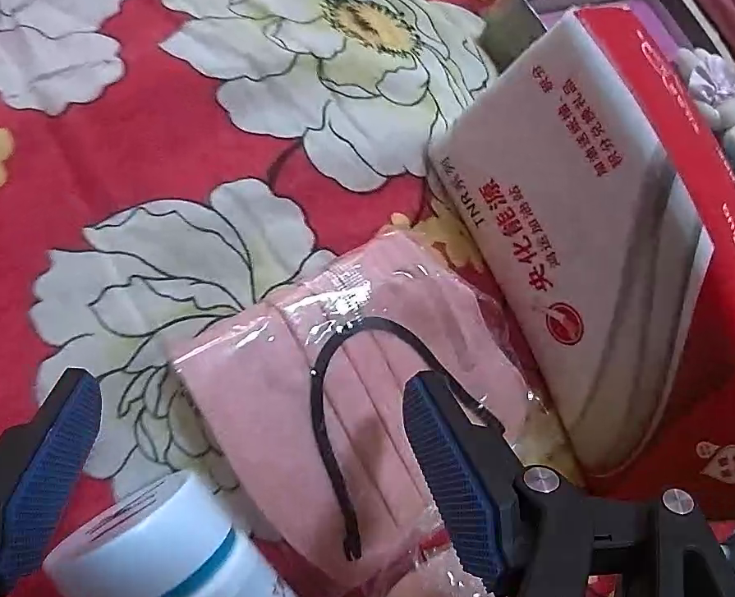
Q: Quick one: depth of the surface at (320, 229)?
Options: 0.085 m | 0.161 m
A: 0.161 m
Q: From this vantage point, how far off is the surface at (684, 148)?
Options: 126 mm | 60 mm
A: 126 mm
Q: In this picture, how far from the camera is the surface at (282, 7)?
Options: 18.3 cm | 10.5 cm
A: 18.3 cm
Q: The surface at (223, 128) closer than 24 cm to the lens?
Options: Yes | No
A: Yes
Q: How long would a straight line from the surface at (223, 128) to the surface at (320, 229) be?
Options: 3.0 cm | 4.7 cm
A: 4.7 cm
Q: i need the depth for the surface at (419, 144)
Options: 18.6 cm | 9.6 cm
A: 18.6 cm
